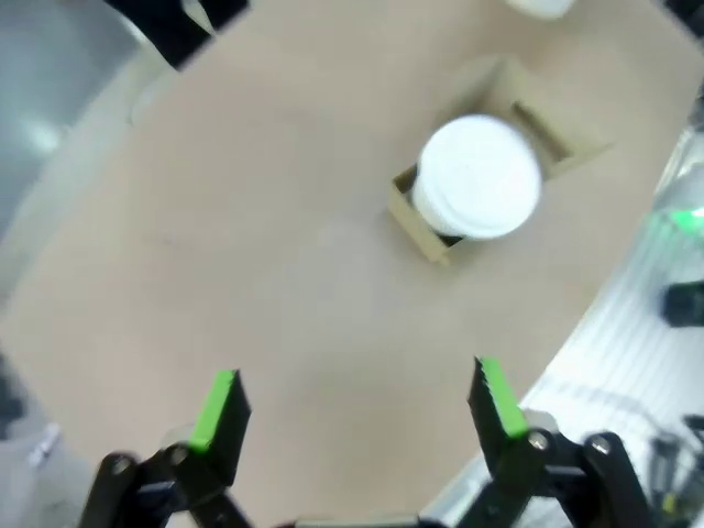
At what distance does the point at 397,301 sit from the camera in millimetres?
432

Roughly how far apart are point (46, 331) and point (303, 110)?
0.462m

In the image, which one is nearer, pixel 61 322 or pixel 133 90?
pixel 61 322

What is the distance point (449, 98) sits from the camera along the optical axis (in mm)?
461

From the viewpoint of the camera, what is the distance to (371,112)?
0.460 meters

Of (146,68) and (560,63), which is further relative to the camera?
(146,68)

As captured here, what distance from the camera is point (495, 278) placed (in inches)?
17.03

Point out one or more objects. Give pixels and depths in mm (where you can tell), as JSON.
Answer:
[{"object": "carrier", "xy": [419, 229]}, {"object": "cup", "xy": [479, 178], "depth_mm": 264}]

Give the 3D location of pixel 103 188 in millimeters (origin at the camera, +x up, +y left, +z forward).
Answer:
(109, 333, 457)

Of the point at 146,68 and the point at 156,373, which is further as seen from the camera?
the point at 146,68

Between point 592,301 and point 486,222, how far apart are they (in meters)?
0.266

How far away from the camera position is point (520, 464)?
82mm

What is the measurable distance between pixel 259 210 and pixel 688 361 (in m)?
0.780

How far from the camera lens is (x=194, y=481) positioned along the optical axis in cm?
8.4

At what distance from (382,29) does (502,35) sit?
0.173m

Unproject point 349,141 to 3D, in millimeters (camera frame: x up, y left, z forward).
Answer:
(152, 3, 456)

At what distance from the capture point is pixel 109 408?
1.386ft

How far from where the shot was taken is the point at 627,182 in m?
0.443
